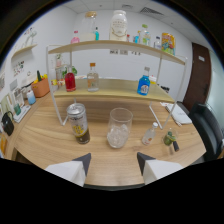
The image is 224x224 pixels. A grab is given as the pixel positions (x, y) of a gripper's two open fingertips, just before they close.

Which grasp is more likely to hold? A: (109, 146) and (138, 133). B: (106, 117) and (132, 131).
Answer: B

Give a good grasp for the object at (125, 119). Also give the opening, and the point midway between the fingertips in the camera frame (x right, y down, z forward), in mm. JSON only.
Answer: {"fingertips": [[105, 120], [134, 125]], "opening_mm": 83, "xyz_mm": [23, 30, 247]}

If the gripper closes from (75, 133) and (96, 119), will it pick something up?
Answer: No

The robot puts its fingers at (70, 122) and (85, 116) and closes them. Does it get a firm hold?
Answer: No

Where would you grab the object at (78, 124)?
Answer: [[65, 119], [89, 113]]

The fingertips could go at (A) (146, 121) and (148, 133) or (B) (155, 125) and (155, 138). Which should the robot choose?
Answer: B

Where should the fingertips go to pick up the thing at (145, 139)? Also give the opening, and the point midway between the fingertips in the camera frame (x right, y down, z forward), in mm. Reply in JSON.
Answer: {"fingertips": [[146, 129], [157, 132]], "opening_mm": 44, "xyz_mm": [138, 65, 275]}

